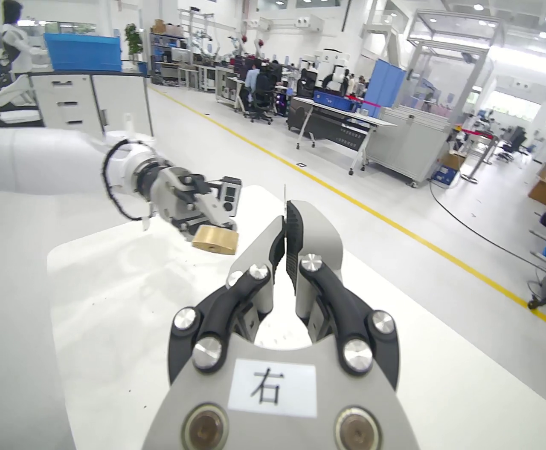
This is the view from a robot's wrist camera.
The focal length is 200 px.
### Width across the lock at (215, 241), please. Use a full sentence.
The lock at (215, 241) measures 0.027 m across.

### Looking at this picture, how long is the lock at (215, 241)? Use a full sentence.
Tip to tip, the lock at (215, 241) measures about 0.045 m.

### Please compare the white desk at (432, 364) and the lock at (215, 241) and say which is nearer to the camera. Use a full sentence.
Of the white desk at (432, 364) and the lock at (215, 241), the lower depth value goes to the lock.

